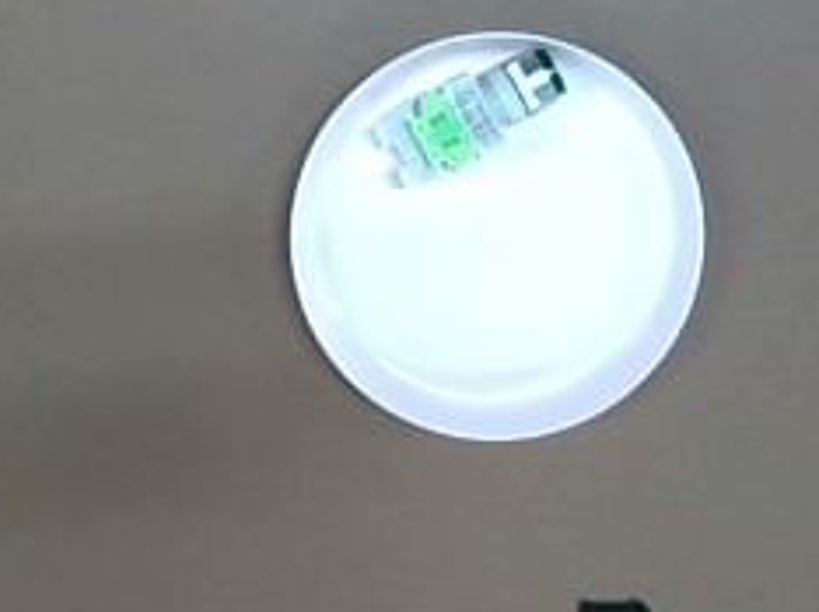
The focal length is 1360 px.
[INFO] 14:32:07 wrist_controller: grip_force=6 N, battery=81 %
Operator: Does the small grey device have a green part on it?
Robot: Yes, it has a bright green section.
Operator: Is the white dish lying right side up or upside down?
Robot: It is lying right side up.
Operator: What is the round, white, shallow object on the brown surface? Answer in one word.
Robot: Plate
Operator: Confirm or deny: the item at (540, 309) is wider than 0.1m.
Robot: yes
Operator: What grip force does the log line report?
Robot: 6 N
